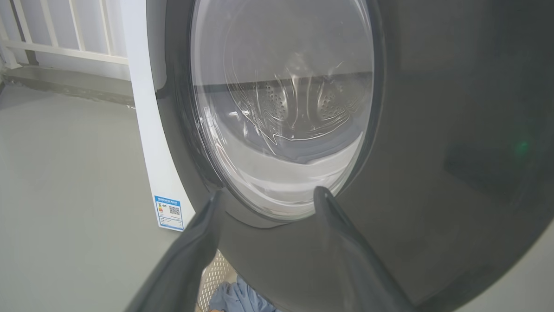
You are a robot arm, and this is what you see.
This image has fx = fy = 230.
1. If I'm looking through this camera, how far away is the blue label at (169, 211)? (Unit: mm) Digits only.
573
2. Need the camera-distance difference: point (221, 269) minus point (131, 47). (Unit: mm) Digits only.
104
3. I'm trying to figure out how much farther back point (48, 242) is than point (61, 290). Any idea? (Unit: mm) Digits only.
88
